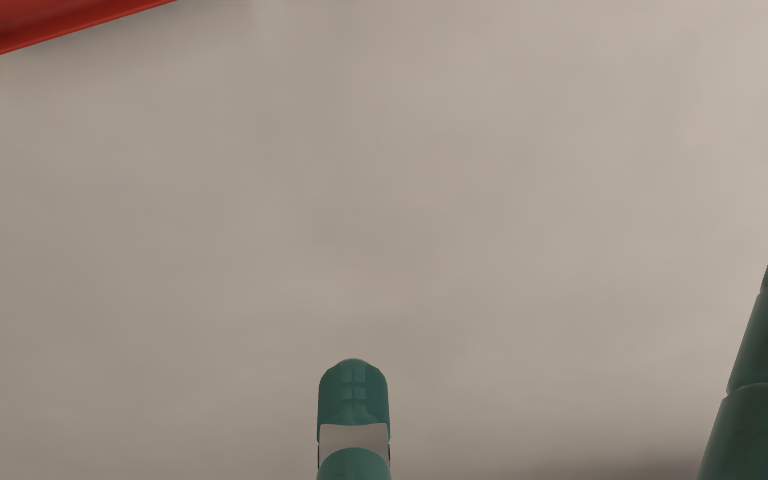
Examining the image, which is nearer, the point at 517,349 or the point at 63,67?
the point at 63,67

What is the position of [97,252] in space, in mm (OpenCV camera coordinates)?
(-212, 9, 544)

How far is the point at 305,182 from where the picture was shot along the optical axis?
1.647 ft

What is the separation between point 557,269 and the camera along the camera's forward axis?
577 millimetres

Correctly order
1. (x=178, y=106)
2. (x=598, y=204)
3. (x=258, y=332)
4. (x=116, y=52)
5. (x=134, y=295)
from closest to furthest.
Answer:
1. (x=116, y=52)
2. (x=178, y=106)
3. (x=598, y=204)
4. (x=134, y=295)
5. (x=258, y=332)

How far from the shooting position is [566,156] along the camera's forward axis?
49.4 centimetres

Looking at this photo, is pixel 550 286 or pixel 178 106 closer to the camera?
pixel 178 106

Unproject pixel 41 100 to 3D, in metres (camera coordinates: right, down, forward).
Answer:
(-0.208, -0.085, 0.446)

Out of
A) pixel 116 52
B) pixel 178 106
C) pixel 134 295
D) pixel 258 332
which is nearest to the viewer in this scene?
pixel 116 52

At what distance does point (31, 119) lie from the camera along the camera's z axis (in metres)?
0.456

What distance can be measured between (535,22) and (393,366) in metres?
0.351

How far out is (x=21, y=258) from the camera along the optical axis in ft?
1.790

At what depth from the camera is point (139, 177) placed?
0.493 meters

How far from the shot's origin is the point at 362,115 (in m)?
0.463

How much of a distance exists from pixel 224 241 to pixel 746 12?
0.370 meters

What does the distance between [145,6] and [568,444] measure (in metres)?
0.616

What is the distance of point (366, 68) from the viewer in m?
0.439

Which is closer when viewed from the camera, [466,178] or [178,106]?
[178,106]

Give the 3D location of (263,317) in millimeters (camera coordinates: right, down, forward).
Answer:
(-99, 64, 607)

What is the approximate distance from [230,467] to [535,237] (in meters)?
0.444

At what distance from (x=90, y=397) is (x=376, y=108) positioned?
1.370 ft

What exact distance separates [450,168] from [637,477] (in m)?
0.534

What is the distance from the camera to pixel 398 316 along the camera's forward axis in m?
0.613
